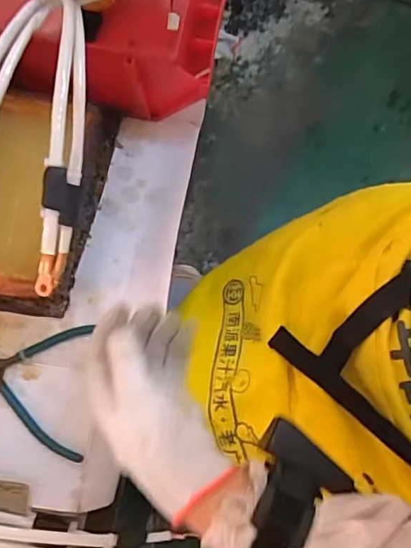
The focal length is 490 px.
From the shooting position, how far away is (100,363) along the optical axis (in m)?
0.389

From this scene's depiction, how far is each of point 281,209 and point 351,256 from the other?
985 mm

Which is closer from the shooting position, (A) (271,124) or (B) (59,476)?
(B) (59,476)

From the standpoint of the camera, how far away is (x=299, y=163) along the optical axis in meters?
1.489

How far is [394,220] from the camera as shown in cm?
46.3

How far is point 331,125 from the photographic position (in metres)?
1.486

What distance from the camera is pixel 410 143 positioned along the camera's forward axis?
1480mm

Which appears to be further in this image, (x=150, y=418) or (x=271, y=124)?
(x=271, y=124)

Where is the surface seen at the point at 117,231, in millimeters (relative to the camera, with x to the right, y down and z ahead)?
(-94, -48, 532)

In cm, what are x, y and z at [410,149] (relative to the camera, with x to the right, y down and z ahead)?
(64.5, -39.3, 148.0)

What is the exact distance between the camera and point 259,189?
1460 mm

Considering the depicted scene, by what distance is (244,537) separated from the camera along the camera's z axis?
12.90 inches

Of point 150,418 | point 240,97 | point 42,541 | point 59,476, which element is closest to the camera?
point 150,418

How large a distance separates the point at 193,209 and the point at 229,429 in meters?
0.963

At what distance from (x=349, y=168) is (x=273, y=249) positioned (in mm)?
1057

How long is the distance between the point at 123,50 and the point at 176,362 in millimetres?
292

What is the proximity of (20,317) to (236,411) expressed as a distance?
0.239m

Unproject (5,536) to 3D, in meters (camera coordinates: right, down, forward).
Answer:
(-0.167, 0.217, 0.440)

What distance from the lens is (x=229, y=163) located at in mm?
1464

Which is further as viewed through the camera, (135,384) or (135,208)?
(135,208)

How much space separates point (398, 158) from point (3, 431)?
137.2cm

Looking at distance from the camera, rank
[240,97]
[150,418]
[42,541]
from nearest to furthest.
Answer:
[150,418] < [42,541] < [240,97]

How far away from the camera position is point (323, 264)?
0.499 metres
